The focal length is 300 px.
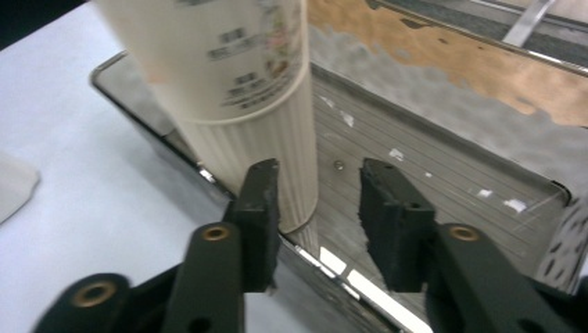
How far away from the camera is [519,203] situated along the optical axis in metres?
0.187

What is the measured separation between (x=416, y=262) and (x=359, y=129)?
16.0cm

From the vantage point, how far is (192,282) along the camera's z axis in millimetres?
56

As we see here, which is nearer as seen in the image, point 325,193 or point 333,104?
point 325,193

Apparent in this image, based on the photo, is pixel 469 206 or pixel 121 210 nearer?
pixel 469 206

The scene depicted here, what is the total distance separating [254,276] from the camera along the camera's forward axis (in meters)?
0.078

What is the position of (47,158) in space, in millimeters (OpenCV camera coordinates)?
(-201, -7, 245)

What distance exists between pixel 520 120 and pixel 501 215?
0.059 metres

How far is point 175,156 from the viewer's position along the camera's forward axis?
0.491ft

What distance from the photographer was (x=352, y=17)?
20.6 cm

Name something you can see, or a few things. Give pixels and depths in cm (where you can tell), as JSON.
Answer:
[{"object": "ribbed tray floor", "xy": [429, 172], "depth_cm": 20.4}, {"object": "cream bottle", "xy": [243, 89]}]

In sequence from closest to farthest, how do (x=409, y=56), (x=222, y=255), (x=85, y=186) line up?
(x=222, y=255), (x=409, y=56), (x=85, y=186)

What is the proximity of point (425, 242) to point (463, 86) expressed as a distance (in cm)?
15.1

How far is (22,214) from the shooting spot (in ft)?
0.723

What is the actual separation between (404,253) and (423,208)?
13mm

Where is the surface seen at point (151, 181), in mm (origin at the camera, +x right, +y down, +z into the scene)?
(-105, 10, 224)

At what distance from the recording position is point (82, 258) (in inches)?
7.80

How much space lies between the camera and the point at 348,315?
0.147m
